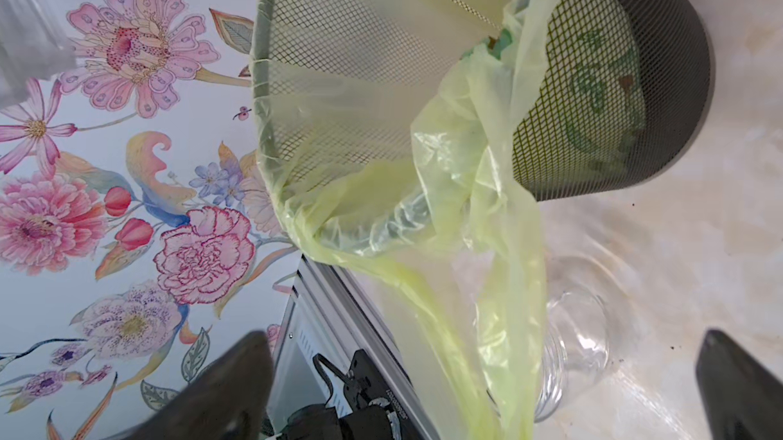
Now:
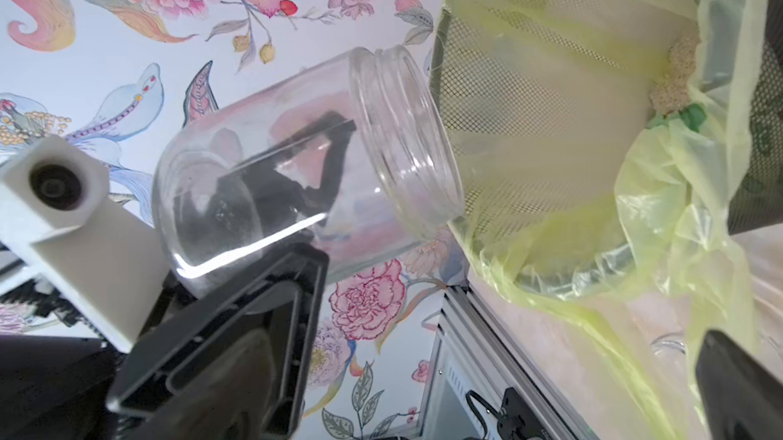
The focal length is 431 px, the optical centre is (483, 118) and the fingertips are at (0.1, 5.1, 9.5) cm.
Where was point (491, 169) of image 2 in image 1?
[325, 112]
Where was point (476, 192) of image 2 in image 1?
[302, 136]
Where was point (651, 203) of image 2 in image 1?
[447, 143]
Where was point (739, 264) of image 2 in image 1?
[529, 213]
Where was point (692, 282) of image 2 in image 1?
[488, 235]
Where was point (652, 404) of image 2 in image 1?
[459, 365]
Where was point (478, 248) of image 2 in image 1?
[285, 197]
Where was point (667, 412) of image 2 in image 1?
[472, 373]
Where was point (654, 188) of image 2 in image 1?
[452, 125]
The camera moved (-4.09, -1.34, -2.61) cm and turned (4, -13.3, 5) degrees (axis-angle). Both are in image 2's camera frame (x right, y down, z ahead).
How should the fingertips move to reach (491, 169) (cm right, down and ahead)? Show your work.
In image 1: (325, 112)
Lens distortion: small
With the camera's turn undone = (325, 112) rotated by (-4, 13.3, -5) degrees = (432, 151)
Shift in x = 432 - 491 = -59 px
Pixels from centre = 432 - 483 = -51 px
Depth = (focal length × move right - pixels from centre × move ahead) / shift = (431 × (-4.09) - (-51) × (-2.61)) / (-59) = (-1762.79 - 133.11) / (-59) = -1895.9 / (-59) = 32.1 cm
Right of the camera ≈ 0.6 cm
Down from the camera ≈ 3.6 cm
From the fingertips = (right, down, depth) - fingertips = (0.6, 3.6, 32.1) - (0.1, 5.1, 9.5) = (0.5, -1.5, 22.6) cm
If I closed now, would that point be between the fingertips? no
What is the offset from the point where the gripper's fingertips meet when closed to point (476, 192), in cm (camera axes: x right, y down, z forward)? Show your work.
In image 1: (302, 136)
Lens distortion: small
With the camera's turn undone = (302, 136) rotated by (-4, 13.3, -5) degrees = (414, 175)
Shift in x = 414 - 476 = -62 px
Pixels from centre = 414 - 483 = -69 px
Depth = (focal length × move right - pixels from centre × move ahead) / shift = (431 × (-4.09) - (-69) × (-2.61)) / (-62) = (-1762.79 - 180.09) / (-62) = -1942.88 / (-62) = 31.3 cm
Right of the camera ≈ -0.5 cm
Down from the camera ≈ 5.0 cm
From the fingertips = (right, down, depth) - fingertips = (-0.5, 5.0, 31.3) - (0.1, 5.1, 9.5) = (-0.6, -0.1, 21.8) cm
If I closed now, would that point be between the fingertips? no
